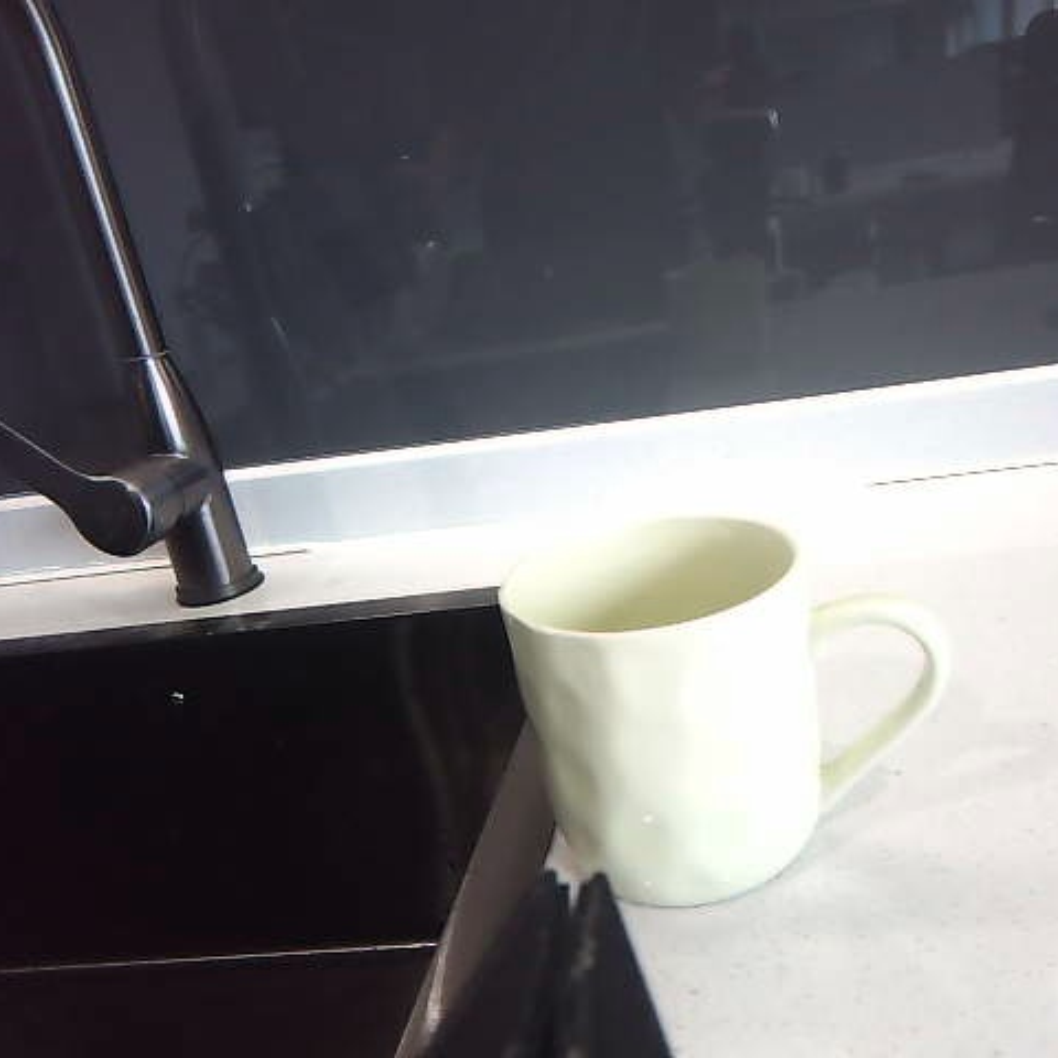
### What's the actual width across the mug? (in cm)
About 11.9 centimeters

